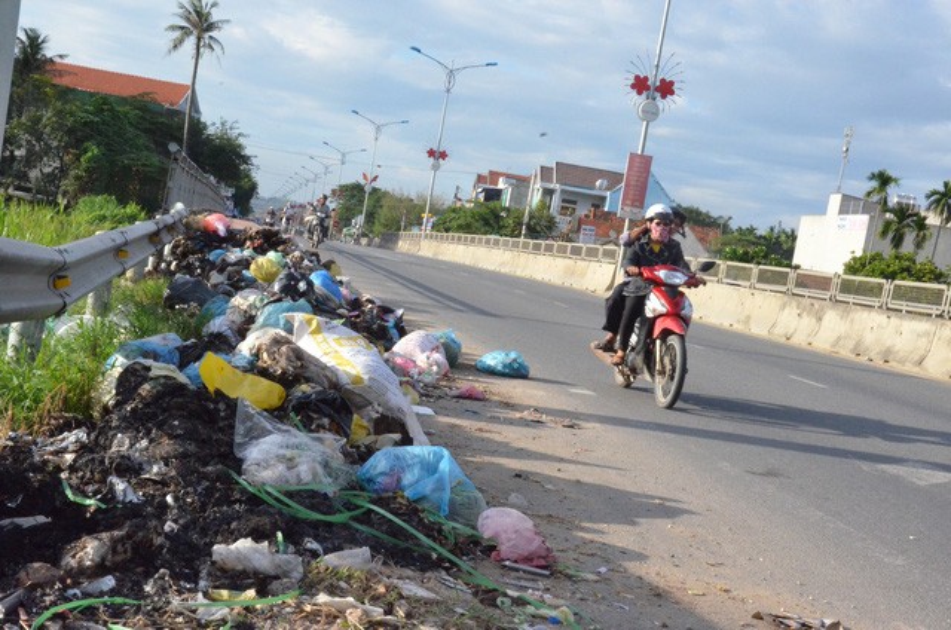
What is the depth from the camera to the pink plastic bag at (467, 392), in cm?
911.7
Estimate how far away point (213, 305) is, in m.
9.266
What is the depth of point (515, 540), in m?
4.633
